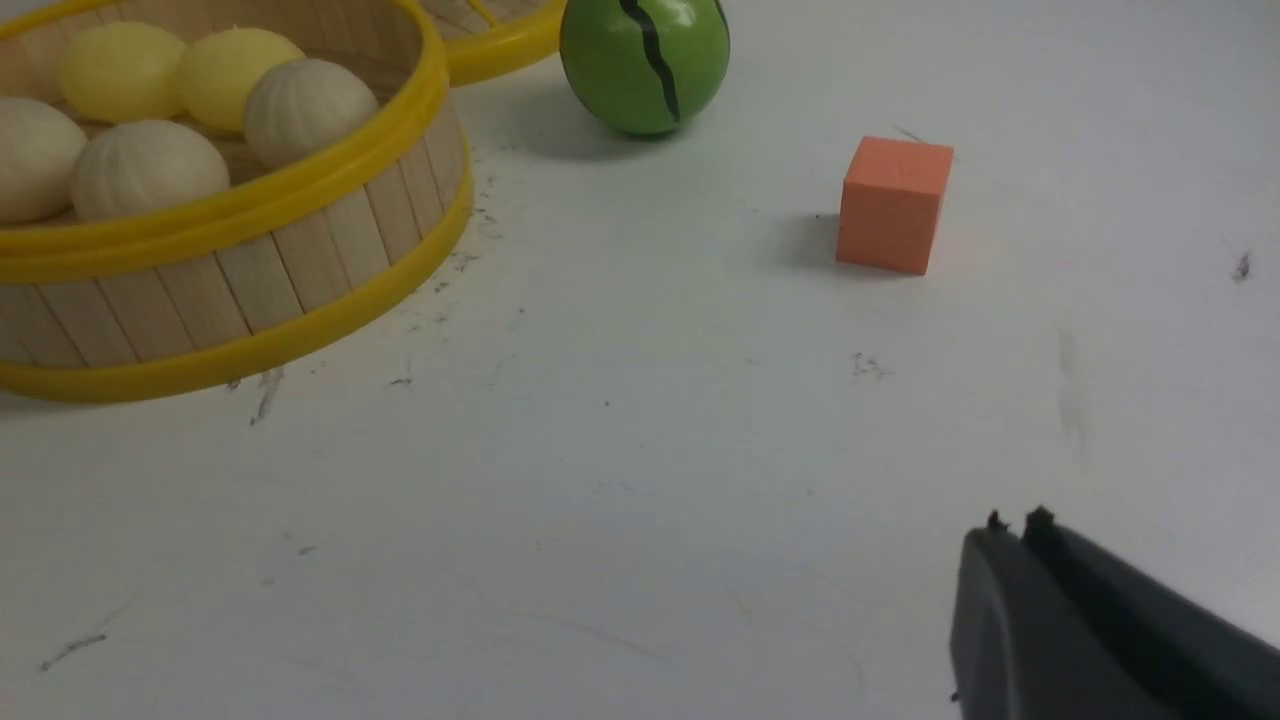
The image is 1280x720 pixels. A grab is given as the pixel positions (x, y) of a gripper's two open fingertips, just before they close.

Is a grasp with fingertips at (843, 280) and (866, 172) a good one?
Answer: Yes

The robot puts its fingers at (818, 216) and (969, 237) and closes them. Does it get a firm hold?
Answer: Yes

